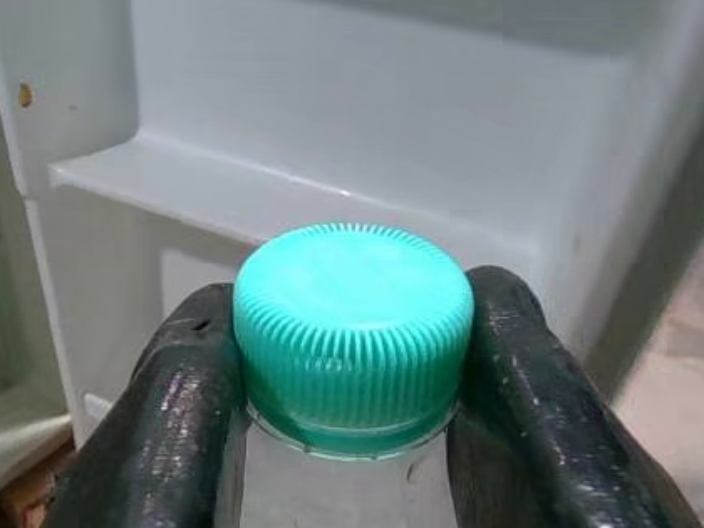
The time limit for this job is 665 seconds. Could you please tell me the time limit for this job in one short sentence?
The time limit for this job is 665 seconds.
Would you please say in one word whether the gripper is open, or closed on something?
Closed
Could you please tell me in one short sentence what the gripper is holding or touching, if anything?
The gripper is holding a ribbed teal cap.
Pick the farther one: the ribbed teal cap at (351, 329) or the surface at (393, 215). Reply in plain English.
When the ribbed teal cap at (351, 329) and the surface at (393, 215) are compared by camera distance, the farther is the surface at (393, 215).
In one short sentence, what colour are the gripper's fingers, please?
The gripper's fingers are black.
